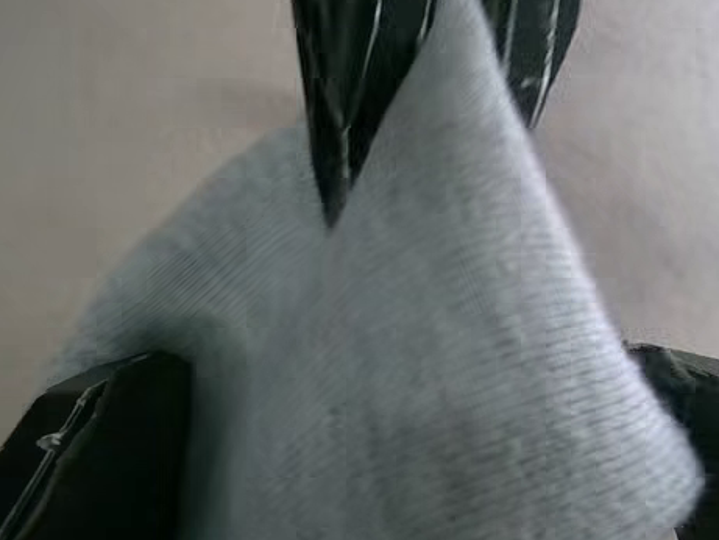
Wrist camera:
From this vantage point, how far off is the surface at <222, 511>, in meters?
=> 0.078 m from the camera.
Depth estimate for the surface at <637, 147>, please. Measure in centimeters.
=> 16.4 cm.
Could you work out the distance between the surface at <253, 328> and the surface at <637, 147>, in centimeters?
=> approx 12.4 cm
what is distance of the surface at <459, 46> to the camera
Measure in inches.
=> 2.8 in or so.
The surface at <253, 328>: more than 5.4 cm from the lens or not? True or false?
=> True.
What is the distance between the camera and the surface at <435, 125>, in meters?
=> About 0.069 m from the camera.
